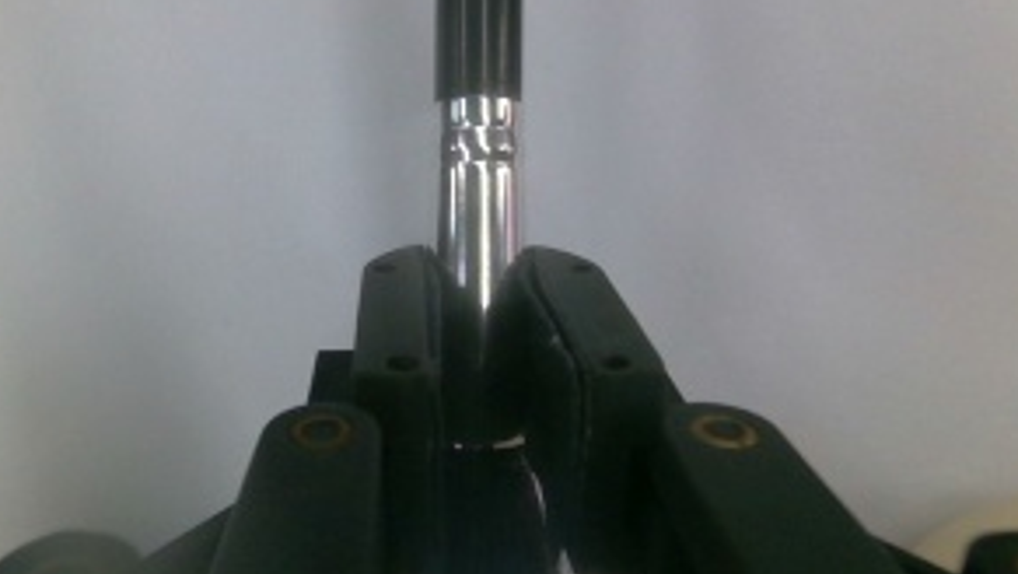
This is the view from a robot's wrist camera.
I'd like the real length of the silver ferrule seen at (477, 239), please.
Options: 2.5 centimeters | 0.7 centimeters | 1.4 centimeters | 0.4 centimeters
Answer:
2.5 centimeters
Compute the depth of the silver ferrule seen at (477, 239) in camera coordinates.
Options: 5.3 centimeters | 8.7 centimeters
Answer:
8.7 centimeters
